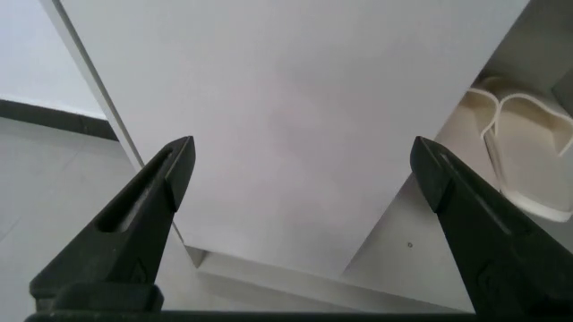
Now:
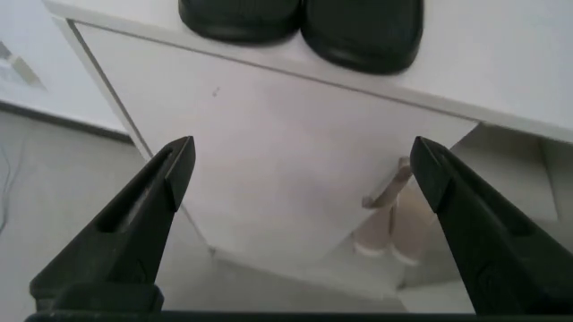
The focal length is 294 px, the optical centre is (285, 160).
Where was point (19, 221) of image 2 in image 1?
out of view
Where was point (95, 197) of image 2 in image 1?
[44, 190]
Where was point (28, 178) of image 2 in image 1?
out of view
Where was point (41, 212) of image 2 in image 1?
out of view
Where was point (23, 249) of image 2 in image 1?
out of view
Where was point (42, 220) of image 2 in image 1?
out of view
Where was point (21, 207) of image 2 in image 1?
out of view
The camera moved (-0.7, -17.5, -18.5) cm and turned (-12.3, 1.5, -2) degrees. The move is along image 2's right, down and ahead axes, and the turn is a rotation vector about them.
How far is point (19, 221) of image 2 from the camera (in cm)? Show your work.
Same point in image 1: out of view, so can't triangulate
Estimated depth ≈ 72.3 cm
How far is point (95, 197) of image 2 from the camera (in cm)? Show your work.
Same point in image 1: (44, 190)
Lens distortion: small
Corrected for the turn = (44, 190) rotated by (12.3, -1.5, 2) degrees = (30, 118)
Shift in y = 118 - 197 = -79 px
Pixels from centre = 118 - 160 = -42 px
Depth = (focal length · move down - pixels from centre · move ahead) / shift = (294 · (-17.5) - (-42) · (-18.5)) / (-79) = (-5145 - 777) / (-79) = -5922 / (-79) = 75.0 cm
